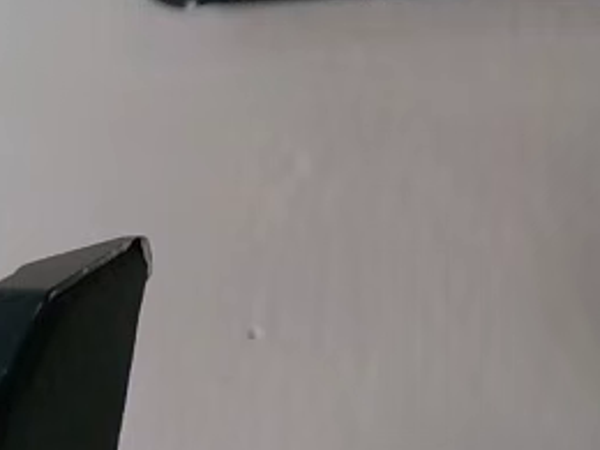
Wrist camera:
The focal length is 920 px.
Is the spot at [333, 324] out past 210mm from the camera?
No.
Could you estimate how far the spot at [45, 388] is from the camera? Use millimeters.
Estimated at 73mm.
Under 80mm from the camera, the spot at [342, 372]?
No.
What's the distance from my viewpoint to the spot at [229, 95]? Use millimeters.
Around 163mm.
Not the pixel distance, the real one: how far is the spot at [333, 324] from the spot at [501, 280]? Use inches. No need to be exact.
They're about 1in apart.
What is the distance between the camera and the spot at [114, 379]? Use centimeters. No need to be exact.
I'd estimate 9cm.
